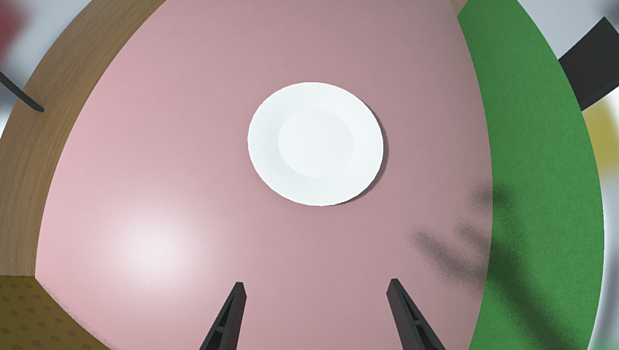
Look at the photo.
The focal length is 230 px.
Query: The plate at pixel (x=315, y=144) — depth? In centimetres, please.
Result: 38.0
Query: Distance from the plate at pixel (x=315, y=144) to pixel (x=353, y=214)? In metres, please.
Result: 0.132
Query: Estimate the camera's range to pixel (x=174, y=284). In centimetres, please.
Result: 29.2
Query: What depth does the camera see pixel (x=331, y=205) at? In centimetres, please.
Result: 35.7
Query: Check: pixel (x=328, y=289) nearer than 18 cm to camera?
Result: nope
